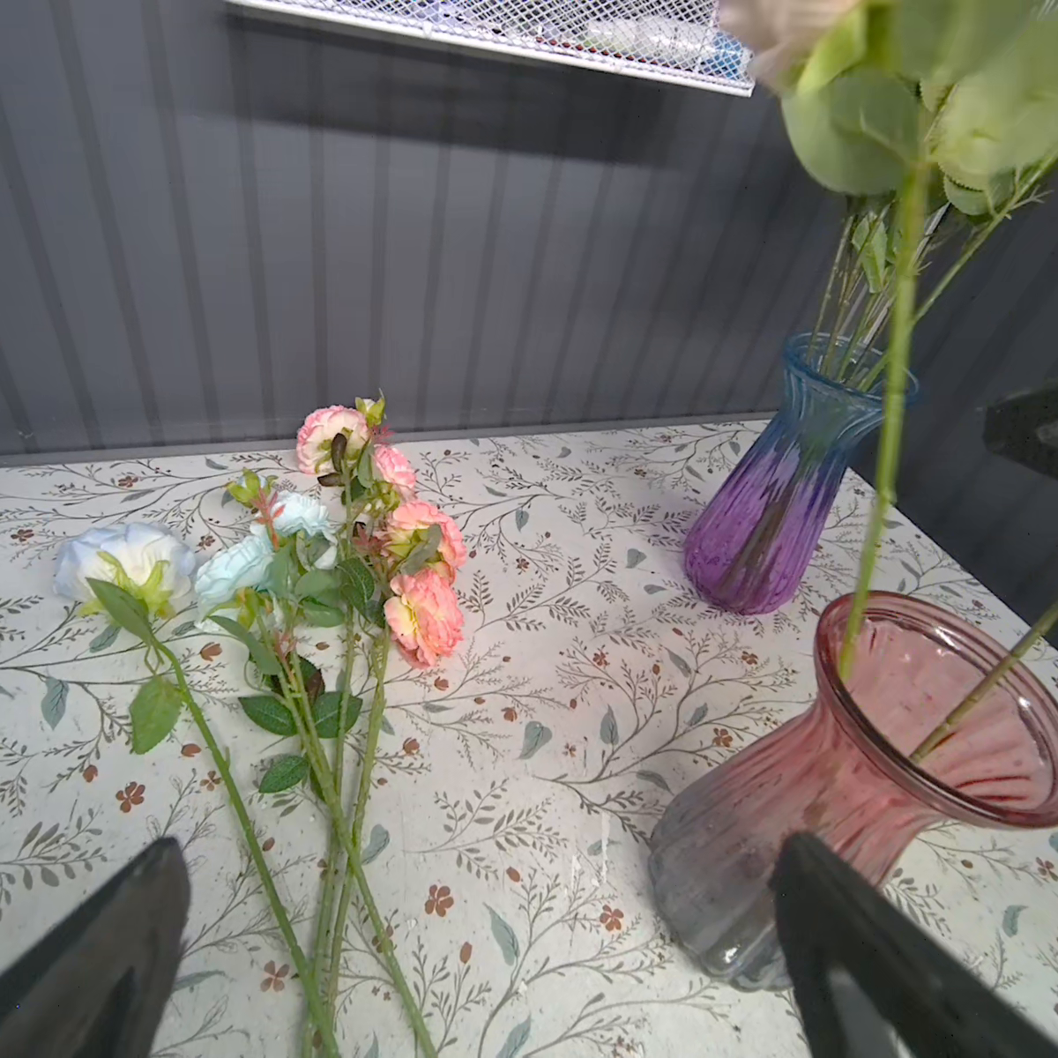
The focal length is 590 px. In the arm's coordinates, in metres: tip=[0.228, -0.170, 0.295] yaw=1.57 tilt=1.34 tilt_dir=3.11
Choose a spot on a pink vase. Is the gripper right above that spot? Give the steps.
Pink vase: pixel (829, 777)
Where the gripper would land: below the image
Error right in the image ≈ 0.165 m
Error up in the image ≈ 0.086 m
Image right, in the arm's axes = (cos(yaw), sin(yaw)) = (cos(1.57), sin(1.57)) = (0.001, 1.000)
Image up, in the arm's axes = (-sin(yaw), cos(yaw)) = (-1.000, 0.001)
Move = error right × image right + error up × image up = 0.165 × (0.001, 1.000) + 0.086 × (-1.000, 0.001) = (-0.086, 0.165) m
Goal = tip + move = (0.228, -0.170) + (-0.086, 0.165) = (0.142, -0.005) m
Distance to move = √((-0.086)² + 0.165²) = 0.186 m
Lined up (within 0.02 m)? 0.186 ≥ 0.02, so no
